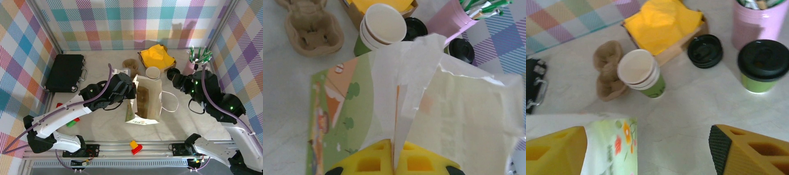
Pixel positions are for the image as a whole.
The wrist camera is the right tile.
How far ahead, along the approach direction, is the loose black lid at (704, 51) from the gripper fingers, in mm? around 378 mm
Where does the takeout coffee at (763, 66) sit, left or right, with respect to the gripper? right
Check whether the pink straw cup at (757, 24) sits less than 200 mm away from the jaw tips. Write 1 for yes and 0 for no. 0
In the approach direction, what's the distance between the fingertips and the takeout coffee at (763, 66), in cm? around 21.2 cm
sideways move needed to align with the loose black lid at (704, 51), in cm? right 15.8 cm
